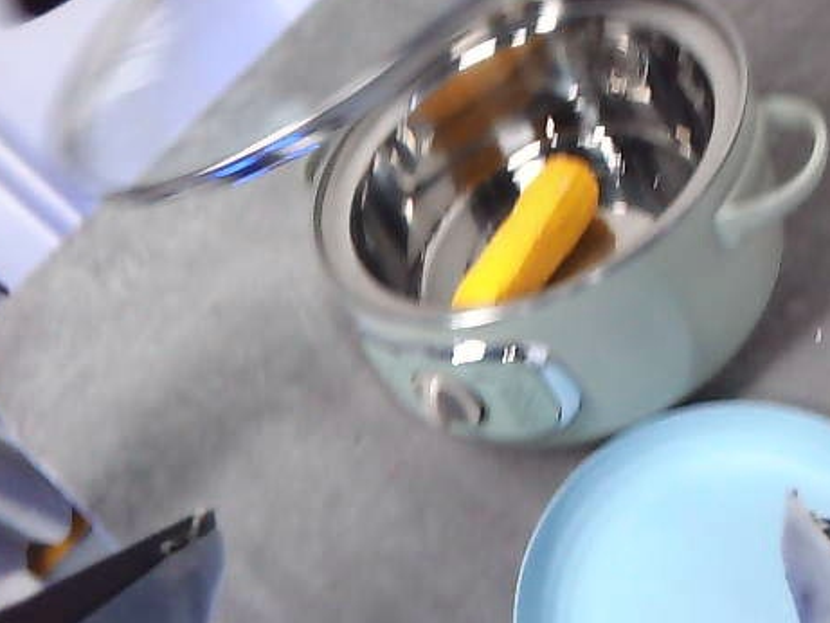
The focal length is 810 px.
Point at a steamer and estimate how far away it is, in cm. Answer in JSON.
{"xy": [641, 350], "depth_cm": 38.5}
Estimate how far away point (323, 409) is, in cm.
55.6
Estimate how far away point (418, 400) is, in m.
0.417
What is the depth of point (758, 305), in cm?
42.6
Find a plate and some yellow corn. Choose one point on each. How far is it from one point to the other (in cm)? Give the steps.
Plate: at (710, 596), depth ≈ 38.7 cm
Yellow corn: at (532, 229), depth ≈ 45.4 cm
Difference in the image plane ≈ 20.5 cm
Depth difference = 45.4 − 38.7 = 6.7 cm
Total distance = √(difference in the image plane² + depth difference²) = √(20.5² + 6.7²) = 21.6 cm
